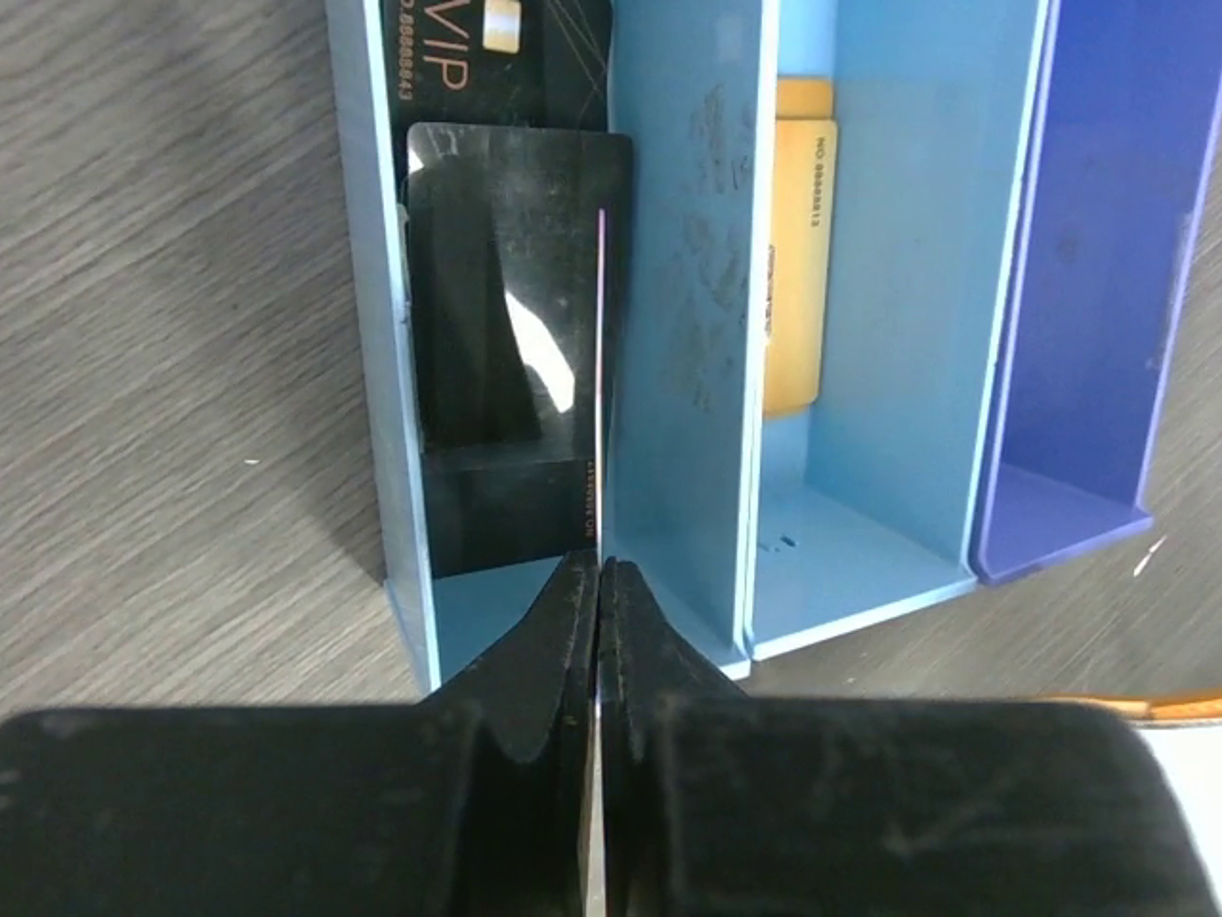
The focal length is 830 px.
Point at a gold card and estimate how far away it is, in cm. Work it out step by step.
Location: (797, 268)
Endpoints: (793, 412), (807, 120)
Size in pixels = √((807 - 793)² + (412 - 120)²) = 292 px
Actual size ≈ 8.7 cm
Distance = focal length · actual size / size in pixels = 830 · 8.7 / 292 = 24.7 cm
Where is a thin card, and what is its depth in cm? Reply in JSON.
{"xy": [598, 383], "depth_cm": 22.0}
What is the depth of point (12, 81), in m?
0.16
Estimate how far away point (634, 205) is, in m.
0.21
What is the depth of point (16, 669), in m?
0.20
